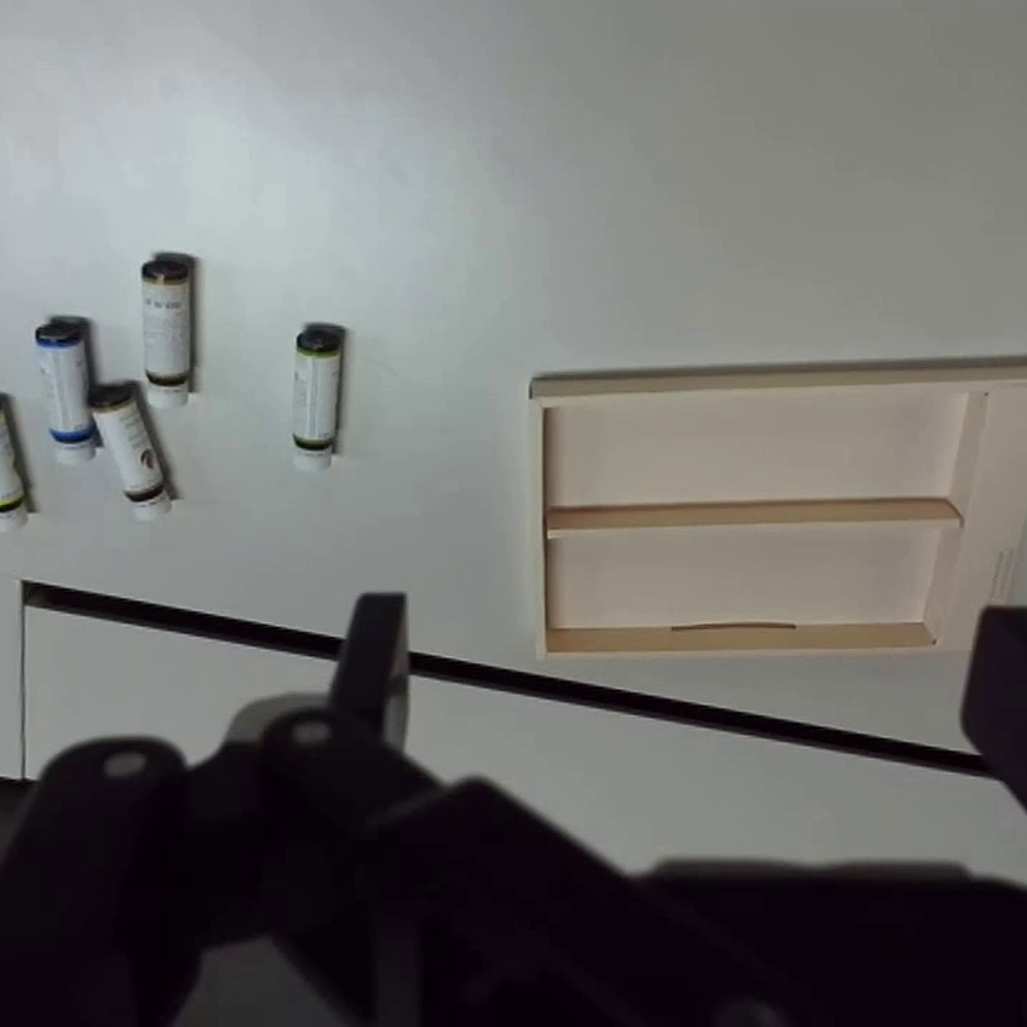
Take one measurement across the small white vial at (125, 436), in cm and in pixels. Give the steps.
True size: about 8.5 cm
Edges: (108, 385), (154, 520)
Size in pixels = sqrt((154 - 108)^2 + (520 - 385)^2) = 143 px
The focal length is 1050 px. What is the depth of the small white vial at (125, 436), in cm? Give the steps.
Distance from the camera = focal length * true size / size in pixels = 1050 * 8.5 / 143 = 62.4 cm
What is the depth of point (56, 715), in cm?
71.5
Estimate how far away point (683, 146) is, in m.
0.527
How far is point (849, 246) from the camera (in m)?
0.553
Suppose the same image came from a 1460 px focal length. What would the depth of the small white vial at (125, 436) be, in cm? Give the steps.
Distance from the camera = focal length * true size / size in pixels = 1460 * 8.5 / 143 = 86.8 cm
